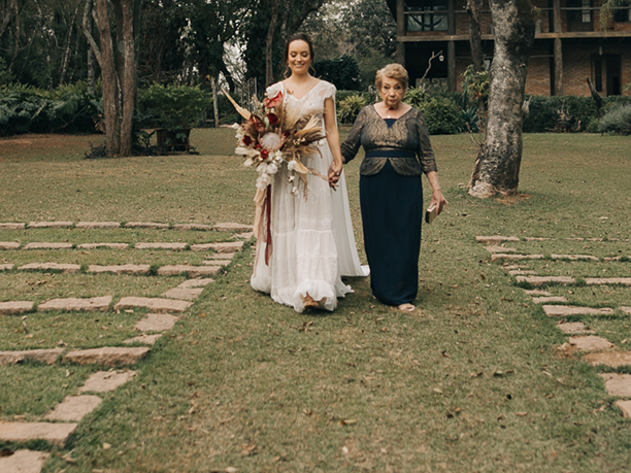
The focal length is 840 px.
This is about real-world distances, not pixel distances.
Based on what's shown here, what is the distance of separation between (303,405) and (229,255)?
3466 millimetres

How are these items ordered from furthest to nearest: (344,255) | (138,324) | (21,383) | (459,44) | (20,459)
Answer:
(459,44) → (344,255) → (138,324) → (21,383) → (20,459)

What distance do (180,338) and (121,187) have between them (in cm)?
746

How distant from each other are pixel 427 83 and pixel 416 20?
15.2 ft

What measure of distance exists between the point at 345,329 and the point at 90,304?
5.30 feet

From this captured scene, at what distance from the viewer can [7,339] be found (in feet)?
15.1

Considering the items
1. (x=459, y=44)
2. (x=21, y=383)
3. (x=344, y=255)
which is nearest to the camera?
(x=21, y=383)

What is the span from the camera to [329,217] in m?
5.42

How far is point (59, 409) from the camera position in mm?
3622

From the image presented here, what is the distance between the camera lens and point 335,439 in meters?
3.42

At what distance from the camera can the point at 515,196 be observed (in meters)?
10.3

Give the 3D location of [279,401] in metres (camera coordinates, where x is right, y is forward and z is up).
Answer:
(-0.16, 3.82, -0.71)

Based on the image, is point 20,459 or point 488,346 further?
point 488,346

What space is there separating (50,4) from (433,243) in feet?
107

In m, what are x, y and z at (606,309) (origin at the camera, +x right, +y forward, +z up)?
(1.78, 5.34, -0.43)

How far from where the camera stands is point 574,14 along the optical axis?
3370 centimetres

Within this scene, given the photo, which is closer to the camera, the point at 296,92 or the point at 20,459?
the point at 20,459

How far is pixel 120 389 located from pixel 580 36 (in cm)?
3093

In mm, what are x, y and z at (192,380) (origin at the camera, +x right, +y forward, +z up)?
(-579, 4048, -661)

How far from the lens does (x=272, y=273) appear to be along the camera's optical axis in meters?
5.61

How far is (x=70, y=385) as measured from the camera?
3.92 m

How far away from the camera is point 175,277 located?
6.24 meters

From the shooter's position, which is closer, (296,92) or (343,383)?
(343,383)
